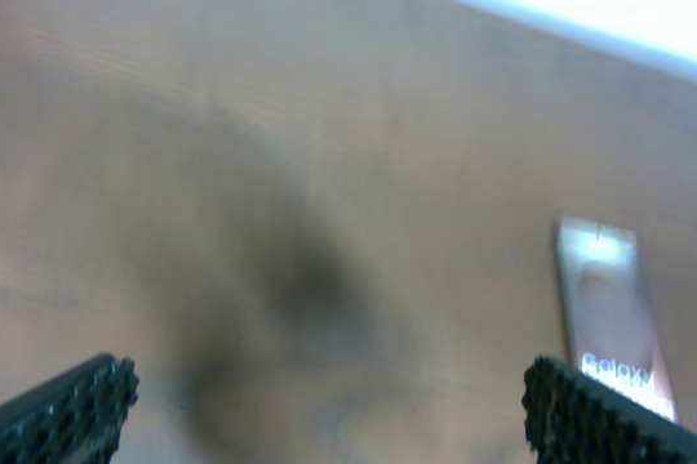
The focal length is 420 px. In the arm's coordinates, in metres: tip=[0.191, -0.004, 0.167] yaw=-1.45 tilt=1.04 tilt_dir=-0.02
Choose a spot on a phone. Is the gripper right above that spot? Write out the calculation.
Phone: pixel (615, 347)
Where the gripper would land: (255, 451)
Offset right in the image ≈ 0.270 m
Offset up in the image ≈ 0.079 m
Image right, in the arm's axes = (cos(yaw), sin(yaw)) = (cos(-1.45), sin(-1.45)) = (0.121, -0.993)
Image up, in the arm's axes = (-sin(yaw), cos(yaw)) = (0.993, 0.121)
Move = offset right × image right + offset up × image up = 0.270 × (0.121, -0.993) + 0.079 × (0.993, 0.121) = (0.111, -0.259) m
Goal = tip + move = (0.191, -0.004) + (0.111, -0.259) = (0.302, -0.263) m
Length of the move = √(0.111² + (-0.259)²) = 0.282 m
Lined up (within 0.02 m)? 0.282 ≥ 0.02, so no
